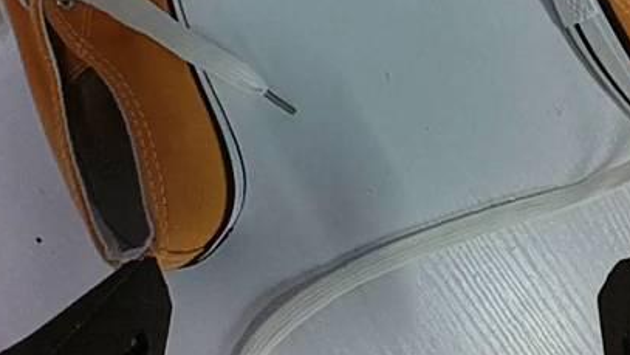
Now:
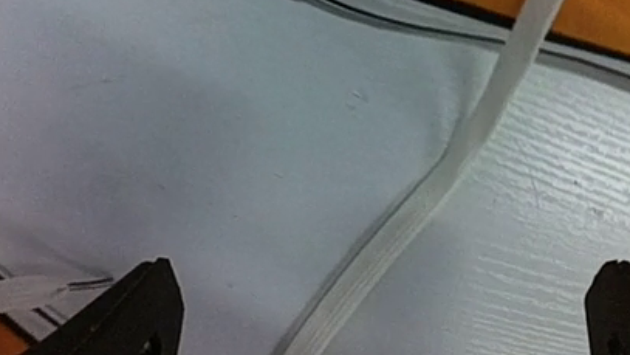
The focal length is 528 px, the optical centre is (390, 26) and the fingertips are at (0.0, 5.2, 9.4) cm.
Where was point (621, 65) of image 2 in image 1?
out of view
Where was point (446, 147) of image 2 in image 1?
[583, 178]
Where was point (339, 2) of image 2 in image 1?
[589, 44]
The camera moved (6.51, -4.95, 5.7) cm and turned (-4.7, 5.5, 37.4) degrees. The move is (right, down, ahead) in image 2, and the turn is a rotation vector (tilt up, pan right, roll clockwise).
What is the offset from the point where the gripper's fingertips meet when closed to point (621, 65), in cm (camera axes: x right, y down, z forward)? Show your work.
In image 1: out of view, so can't triangulate
Depth by eye ≈ 15.3 cm
Right of the camera ≈ 7.2 cm
Down from the camera ≈ 1.2 cm
Offset = (right, down, depth) - fingertips = (7.2, 1.2, 15.3) - (0.0, 5.2, 9.4) = (7.2, -4.0, 5.9) cm
Between the fingers? no
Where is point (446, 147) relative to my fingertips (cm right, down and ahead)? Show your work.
In image 1: (583, 178)
Lens distortion: large, but it has little effect on this depth
Without the rotation = (583, 178) rotated by (4.7, -5.5, -37.4) degrees = (565, 5)
Parallax in y = 5 - 147 = -142 px
Pixels from centre = 5 - 26 = -21 px
Depth = (focal length · move down - pixels from centre · move ahead) / parallax = (528 · (-4.95) - (-21) · 5.7) / (-142) = (-2613.6 - (-119.7)) / (-142) = -2493.9 / (-142) = 17.6 cm
Right of the camera = (x - centre x) · depth / focal length = (446 - 390) · 17.6 / 528 = 1.9 cm
Down from the camera = (y - centre y) · depth / focal length = (147 - 26) · 17.6 / 528 = 4.0 cm
Offset = (right, down, depth) - fingertips = (1.9, 4.0, 17.6) - (0.0, 5.2, 9.4) = (1.9, -1.2, 8.2) cm
Between the fingers? no
